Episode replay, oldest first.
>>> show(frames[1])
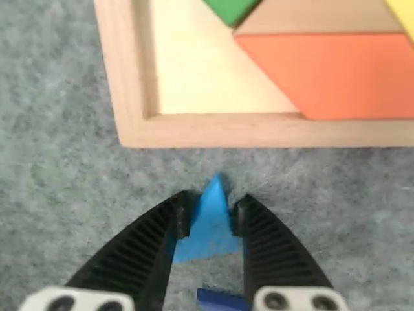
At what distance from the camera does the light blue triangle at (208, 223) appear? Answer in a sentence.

The light blue triangle at (208, 223) sits about 11.7 cm away.

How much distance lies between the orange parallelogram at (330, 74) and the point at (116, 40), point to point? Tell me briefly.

Best guess: 6.5 cm.

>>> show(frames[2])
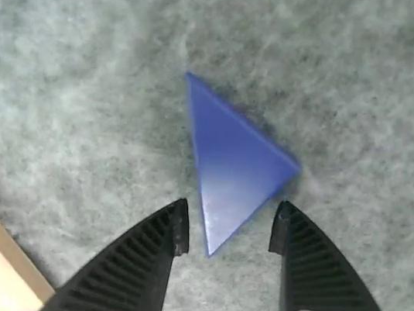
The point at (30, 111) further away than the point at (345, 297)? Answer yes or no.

yes

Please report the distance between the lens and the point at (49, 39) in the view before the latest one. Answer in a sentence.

The point at (49, 39) in the view before the latest one sits about 9.3 cm away.

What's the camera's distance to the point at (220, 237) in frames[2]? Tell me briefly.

Maybe 12.5 cm.

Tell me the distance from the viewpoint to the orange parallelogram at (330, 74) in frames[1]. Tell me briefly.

About 8.9 cm from the camera.

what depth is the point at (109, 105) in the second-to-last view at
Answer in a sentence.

The camera is 10.4 cm from the point at (109, 105) in the second-to-last view.

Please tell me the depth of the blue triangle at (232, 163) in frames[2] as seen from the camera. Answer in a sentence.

The blue triangle at (232, 163) in frames[2] sits about 11.5 cm away.

